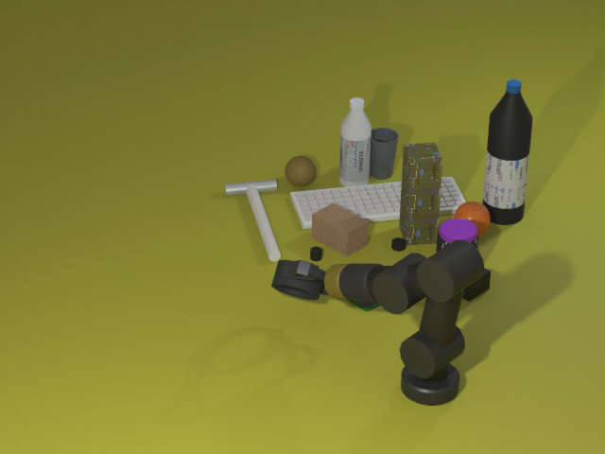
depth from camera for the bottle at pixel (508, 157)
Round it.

The depth is 3.8 m.

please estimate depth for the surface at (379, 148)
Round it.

4.0 m from the camera.

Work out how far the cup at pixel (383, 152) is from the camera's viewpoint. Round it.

Roughly 4.0 m.

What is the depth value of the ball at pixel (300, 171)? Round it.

Estimated at 4.0 m.

